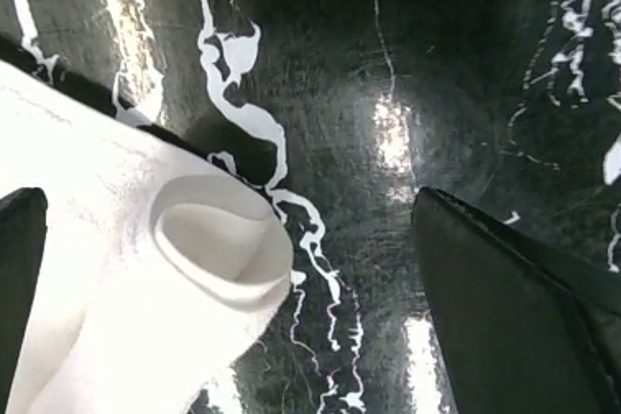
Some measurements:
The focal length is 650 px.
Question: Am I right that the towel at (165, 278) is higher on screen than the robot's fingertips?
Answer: No.

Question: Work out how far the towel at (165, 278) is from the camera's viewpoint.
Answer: About 232 mm.

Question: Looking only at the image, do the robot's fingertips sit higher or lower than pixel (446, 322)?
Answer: Higher.

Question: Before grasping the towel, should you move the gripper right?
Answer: no

